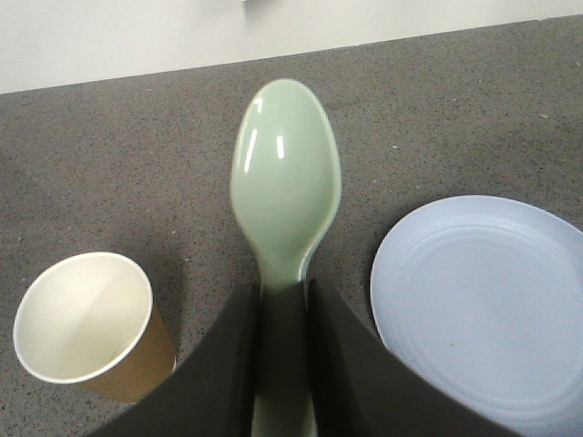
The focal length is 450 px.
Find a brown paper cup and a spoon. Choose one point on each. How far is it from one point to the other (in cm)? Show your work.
Brown paper cup: pixel (89, 330), depth: about 34.2 cm
Spoon: pixel (286, 182), depth: about 13.0 cm
Difference in the image plane: about 17.9 cm
Depth difference = 34.2 - 13.0 = 21.2 cm
Total distance = sqrt(difference in the image plane^2 + depth difference^2) = sqrt(17.9^2 + 21.2^2) = 27.7 cm
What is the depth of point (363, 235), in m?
0.46
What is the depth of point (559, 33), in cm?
63.5
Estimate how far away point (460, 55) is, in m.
0.62
